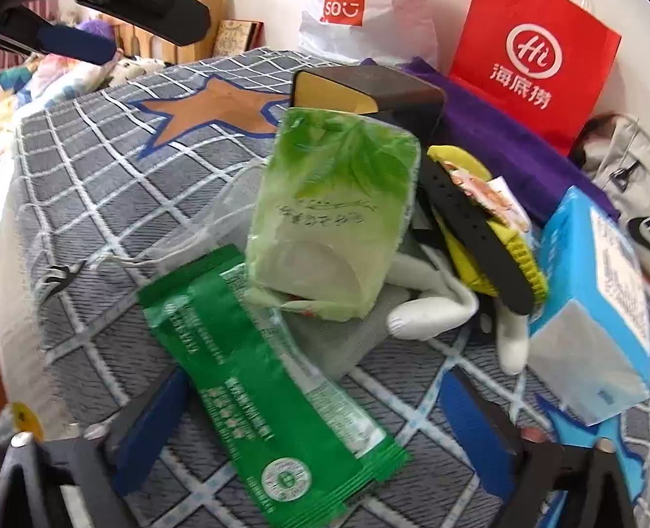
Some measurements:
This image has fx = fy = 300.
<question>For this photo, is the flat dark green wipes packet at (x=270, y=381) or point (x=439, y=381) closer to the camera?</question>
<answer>the flat dark green wipes packet at (x=270, y=381)</answer>
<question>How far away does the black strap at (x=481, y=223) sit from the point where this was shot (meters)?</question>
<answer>roughly 0.123 meters</answer>
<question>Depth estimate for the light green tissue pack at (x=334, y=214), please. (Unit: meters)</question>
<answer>roughly 0.113 meters</answer>
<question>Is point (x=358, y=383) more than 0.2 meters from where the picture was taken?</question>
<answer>no</answer>
